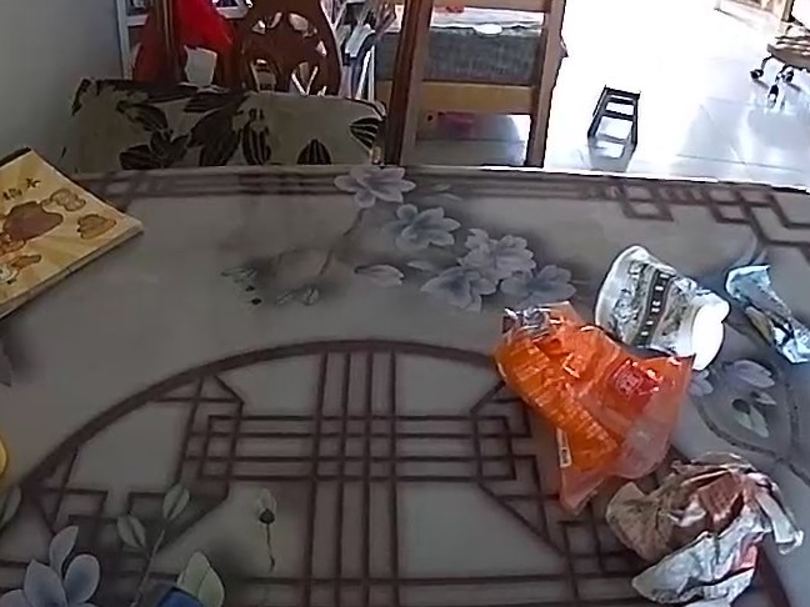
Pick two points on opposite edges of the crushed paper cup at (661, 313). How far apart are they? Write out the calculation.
Actual size ≈ 9.2 cm
Opposite edges: (605, 278), (719, 350)
Size in the image = √((719 − 605)² + (350 − 278)²) = 135 px
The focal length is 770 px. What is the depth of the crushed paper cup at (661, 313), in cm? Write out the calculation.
Distance = focal length × actual size ÷ size in the image = 770 × 9.2 ÷ 135 = 52.5 cm
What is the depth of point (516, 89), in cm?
214.3
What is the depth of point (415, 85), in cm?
95.5
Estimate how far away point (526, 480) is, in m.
0.424
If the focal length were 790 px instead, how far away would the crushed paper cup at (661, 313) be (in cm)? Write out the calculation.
Distance = focal length × actual size ÷ size in the image = 790 × 9.2 ÷ 135 = 53.8 cm
